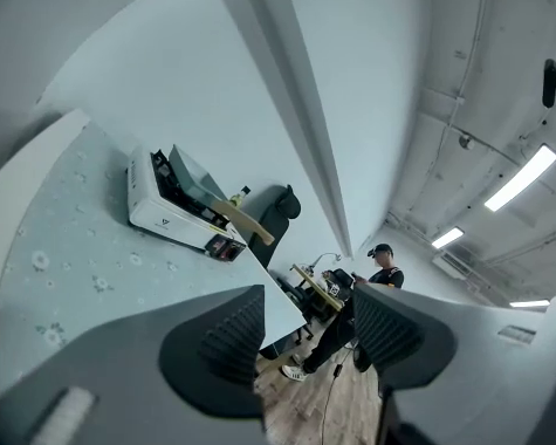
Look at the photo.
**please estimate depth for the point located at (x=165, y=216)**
The estimated depth of the point located at (x=165, y=216) from the camera is 0.3m.

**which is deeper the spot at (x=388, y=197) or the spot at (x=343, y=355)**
Comparing how far the spot at (x=388, y=197) and the spot at (x=343, y=355) are from the camera, the farther is the spot at (x=388, y=197).

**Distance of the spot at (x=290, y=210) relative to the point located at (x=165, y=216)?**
The distance from the point located at (x=165, y=216) to the spot at (x=290, y=210) is 0.9m.

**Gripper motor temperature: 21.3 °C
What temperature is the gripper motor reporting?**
The gripper motor is reporting 21.3 °C.

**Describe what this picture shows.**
A tilted view past a gripper's two dark-padded fingers shows a flower-patterned table with a white box on it, and a person in dark clothes standing further back in a room with white walls.

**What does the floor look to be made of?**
It looks like wood or wood-effect planks.

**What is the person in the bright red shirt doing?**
The shirt is mostly black, not bright red; they're standing.

